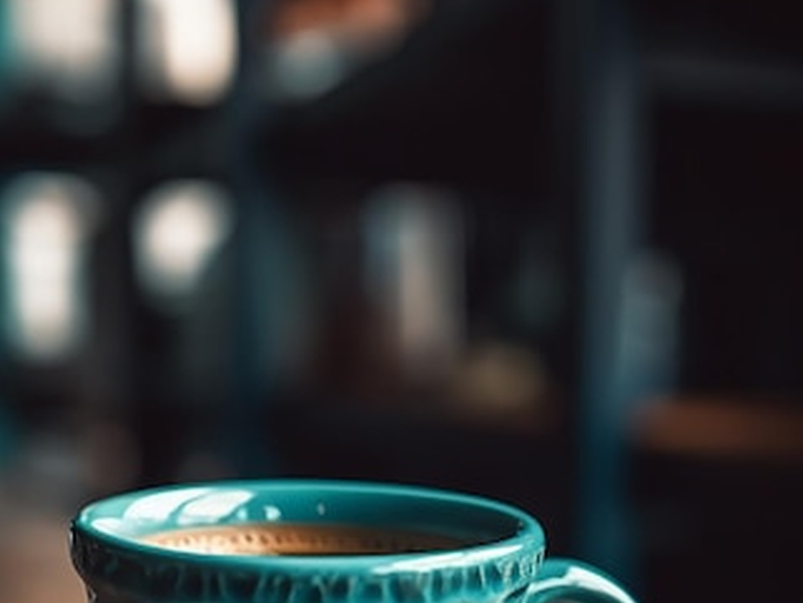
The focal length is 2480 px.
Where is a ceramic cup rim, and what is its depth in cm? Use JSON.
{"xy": [342, 508], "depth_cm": 51.4}
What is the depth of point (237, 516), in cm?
51.0
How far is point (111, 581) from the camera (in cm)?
45.0
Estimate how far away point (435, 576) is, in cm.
43.4
